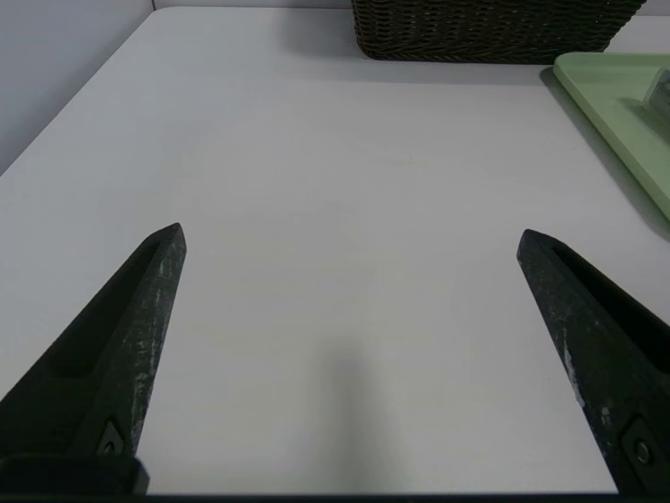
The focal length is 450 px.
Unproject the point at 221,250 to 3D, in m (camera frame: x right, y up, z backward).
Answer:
(-0.062, 0.000, -0.243)

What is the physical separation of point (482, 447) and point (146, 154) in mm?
273

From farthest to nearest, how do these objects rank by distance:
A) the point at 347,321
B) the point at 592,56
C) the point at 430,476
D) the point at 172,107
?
the point at 592,56
the point at 172,107
the point at 347,321
the point at 430,476

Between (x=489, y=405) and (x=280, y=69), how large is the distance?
0.349m

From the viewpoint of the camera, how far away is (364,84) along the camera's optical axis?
15.68 inches

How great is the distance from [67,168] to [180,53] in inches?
8.07

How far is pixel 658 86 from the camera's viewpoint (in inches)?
14.15

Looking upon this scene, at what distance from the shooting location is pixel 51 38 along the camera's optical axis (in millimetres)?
360

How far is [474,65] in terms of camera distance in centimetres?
43.7

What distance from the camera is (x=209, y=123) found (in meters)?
0.342

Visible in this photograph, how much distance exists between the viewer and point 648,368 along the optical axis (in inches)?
3.04

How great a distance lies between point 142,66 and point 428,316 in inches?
14.43

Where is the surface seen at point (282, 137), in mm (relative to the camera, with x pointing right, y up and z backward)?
(-39, 83, -330)

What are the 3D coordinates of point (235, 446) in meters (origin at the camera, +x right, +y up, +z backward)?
(-0.038, -0.074, -0.168)

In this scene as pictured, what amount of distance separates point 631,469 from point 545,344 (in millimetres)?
133

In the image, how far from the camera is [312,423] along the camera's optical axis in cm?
17.6

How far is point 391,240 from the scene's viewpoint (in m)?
0.253

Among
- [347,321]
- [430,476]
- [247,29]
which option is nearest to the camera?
[430,476]

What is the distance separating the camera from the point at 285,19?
0.520 m

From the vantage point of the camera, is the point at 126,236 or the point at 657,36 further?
the point at 657,36

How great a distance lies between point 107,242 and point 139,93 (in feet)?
0.620

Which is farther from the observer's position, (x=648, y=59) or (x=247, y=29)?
(x=247, y=29)
